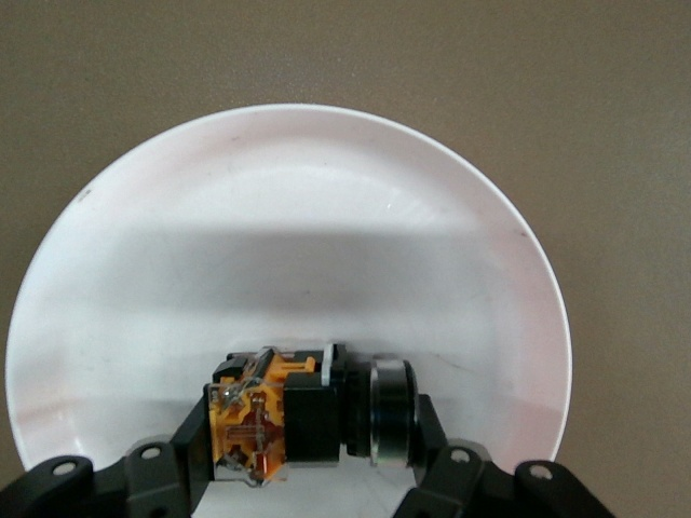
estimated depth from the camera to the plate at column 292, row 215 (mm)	144
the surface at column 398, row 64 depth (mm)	143
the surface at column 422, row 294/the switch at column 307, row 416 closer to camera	switch at column 307, row 416
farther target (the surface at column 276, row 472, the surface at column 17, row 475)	surface at column 17, row 475
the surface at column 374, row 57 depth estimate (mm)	142
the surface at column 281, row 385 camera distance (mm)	131
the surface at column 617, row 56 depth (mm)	147
